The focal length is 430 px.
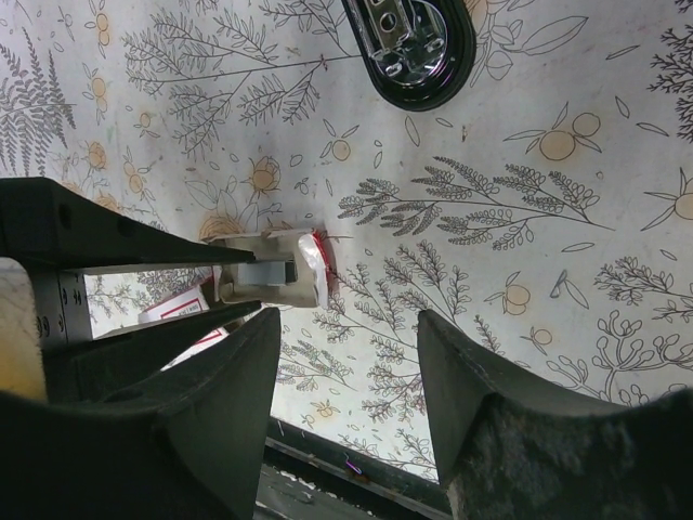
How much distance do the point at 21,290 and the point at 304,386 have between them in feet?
0.537

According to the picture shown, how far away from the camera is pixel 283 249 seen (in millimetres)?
223

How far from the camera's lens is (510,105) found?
0.155m

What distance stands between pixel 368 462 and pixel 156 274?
18.5 cm

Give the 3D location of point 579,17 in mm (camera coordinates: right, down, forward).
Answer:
(76, -81, 138)

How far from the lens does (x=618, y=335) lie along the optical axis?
16.1cm

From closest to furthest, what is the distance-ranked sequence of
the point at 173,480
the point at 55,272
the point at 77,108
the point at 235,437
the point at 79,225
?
the point at 173,480 < the point at 235,437 < the point at 79,225 < the point at 55,272 < the point at 77,108

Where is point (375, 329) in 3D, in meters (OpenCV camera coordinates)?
(0.012, 0.033, 0.214)

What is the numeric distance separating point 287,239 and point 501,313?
110 mm

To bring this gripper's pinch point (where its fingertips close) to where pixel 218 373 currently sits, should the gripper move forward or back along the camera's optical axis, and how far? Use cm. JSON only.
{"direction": "back", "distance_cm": 6.3}

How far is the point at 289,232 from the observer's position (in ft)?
0.707

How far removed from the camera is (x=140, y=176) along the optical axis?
0.866ft

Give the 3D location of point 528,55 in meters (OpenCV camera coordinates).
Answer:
(0.063, -0.074, 0.148)

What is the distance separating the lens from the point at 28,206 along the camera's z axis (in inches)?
4.49

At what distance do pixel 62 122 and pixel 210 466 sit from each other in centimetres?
30.1

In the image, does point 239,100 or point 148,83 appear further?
point 148,83

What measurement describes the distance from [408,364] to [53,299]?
151 millimetres

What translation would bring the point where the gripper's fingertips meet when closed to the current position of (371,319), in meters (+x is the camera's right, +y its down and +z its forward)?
(0.011, 0.008, 0.063)

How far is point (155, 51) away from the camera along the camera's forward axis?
228mm

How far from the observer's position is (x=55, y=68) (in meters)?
0.272

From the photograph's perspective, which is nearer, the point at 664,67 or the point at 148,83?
the point at 664,67

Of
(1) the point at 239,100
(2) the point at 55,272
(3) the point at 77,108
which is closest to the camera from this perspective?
(2) the point at 55,272

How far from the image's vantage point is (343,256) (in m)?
0.210

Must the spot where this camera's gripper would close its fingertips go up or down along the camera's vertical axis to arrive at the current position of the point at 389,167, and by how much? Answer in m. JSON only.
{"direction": "up", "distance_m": 0.061}

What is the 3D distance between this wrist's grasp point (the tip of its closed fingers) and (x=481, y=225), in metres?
0.069

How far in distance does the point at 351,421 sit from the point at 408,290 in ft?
0.301

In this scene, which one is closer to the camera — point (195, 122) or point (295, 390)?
point (195, 122)
